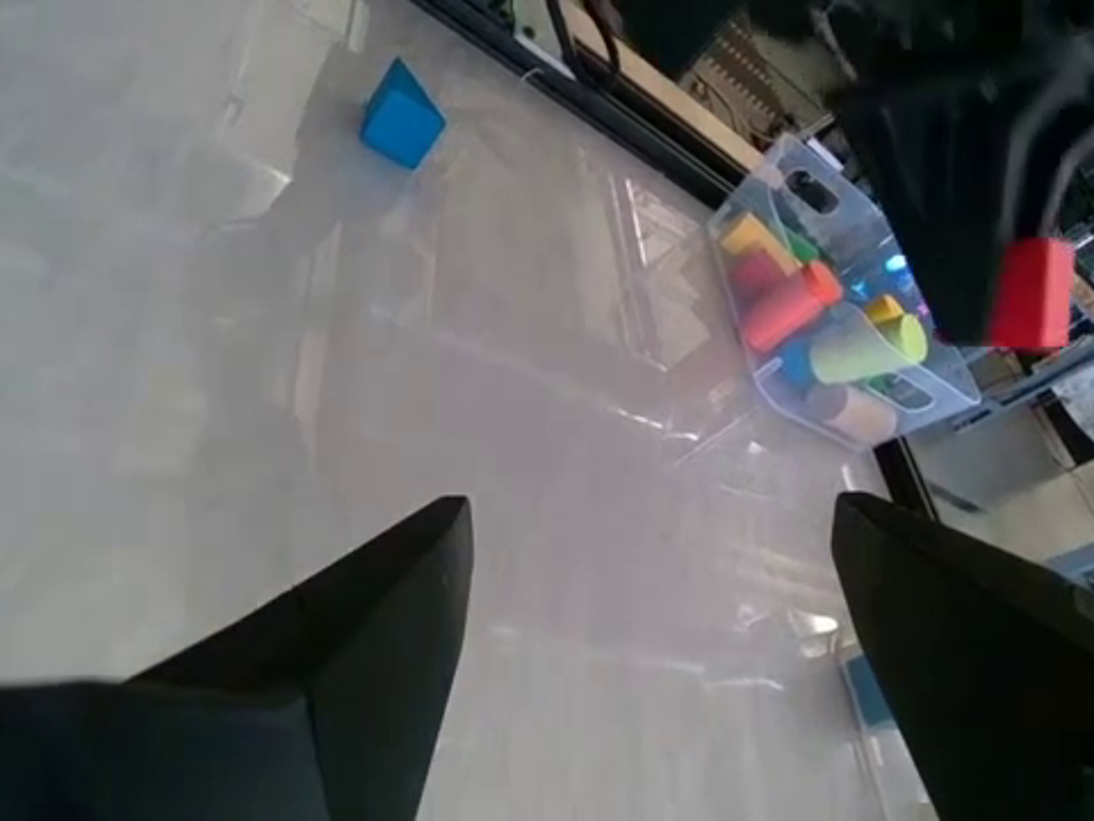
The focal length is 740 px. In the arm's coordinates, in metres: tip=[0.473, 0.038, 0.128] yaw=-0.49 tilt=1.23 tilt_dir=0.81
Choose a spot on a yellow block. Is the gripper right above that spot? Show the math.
Yellow block: pixel (746, 236)
Where the gripper would land: (302, 778)
Gap right in the picture ≈ 0.192 m
Gap up in the picture ≈ 0.377 m
Picture right, in the arm's axes = (cos(yaw), sin(yaw)) = (cos(-0.49), sin(-0.49)) = (0.882, -0.471)
Picture up, in the arm's axes = (-sin(yaw), cos(yaw)) = (0.471, 0.882)
Move = gap right × picture right + gap up × picture up = 0.192 × (0.882, -0.471) + 0.377 × (0.471, 0.882) = (0.347, 0.242) m
Target = tip + move = (0.473, 0.038) + (0.347, 0.242) = (0.820, 0.280) m
Length of the move = √(0.347² + 0.242²) = 0.423 m
Lined up (within 0.02 m)? 0.423 ≥ 0.02, so no
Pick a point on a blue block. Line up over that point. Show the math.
Blue block: pixel (399, 115)
Where the gripper would land: (302, 778)
Gap right in the picture ≈ -0.043 m, after correcting for the viewing angle (in raw pixels, the point is right of the landing spot)
Gap up in the picture ≈ 0.255 m
Picture right, in the arm's axes = (cos(yaw), sin(yaw)) = (cos(-0.49), sin(-0.49)) = (0.882, -0.471)
Picture up, in the arm's axes = (-sin(yaw), cos(yaw)) = (0.471, 0.882)
Move = gap right × picture right + gap up × picture up = -0.043 × (0.882, -0.471) + 0.255 × (0.471, 0.882) = (0.082, 0.245) m
Target = tip + move = (0.473, 0.038) + (0.082, 0.245) = (0.555, 0.283) m
Length of the move = √(0.082² + 0.245²) = 0.258 m
Lined up already (within 0.02 m)? 0.258 ≥ 0.02, so no
